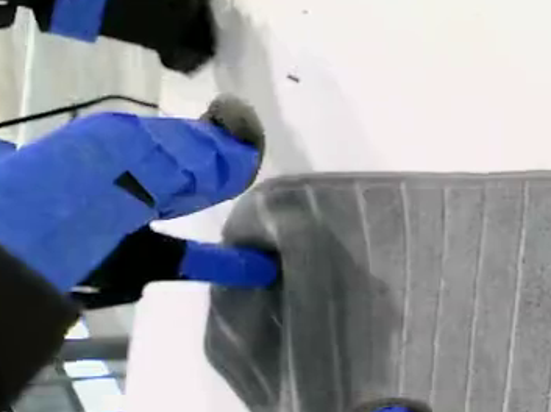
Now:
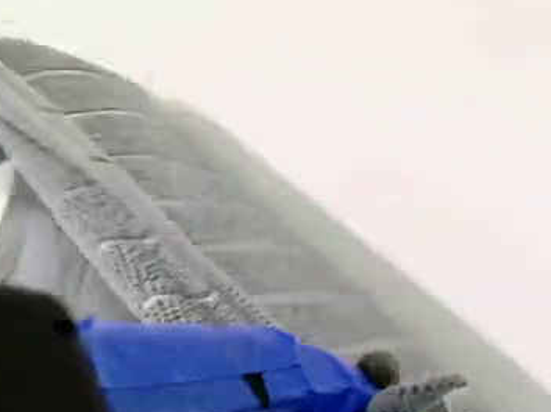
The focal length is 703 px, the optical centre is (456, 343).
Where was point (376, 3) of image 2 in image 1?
out of view
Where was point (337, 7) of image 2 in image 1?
out of view
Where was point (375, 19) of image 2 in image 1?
out of view
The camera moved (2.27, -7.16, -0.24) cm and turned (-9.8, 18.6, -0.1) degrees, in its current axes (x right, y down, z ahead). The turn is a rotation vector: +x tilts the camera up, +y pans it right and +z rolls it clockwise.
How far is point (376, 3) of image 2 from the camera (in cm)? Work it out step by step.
In image 1: out of view, so can't triangulate
Depth: about 23.8 cm
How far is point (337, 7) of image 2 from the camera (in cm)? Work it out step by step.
In image 1: out of view, so can't triangulate
Depth: about 24.6 cm
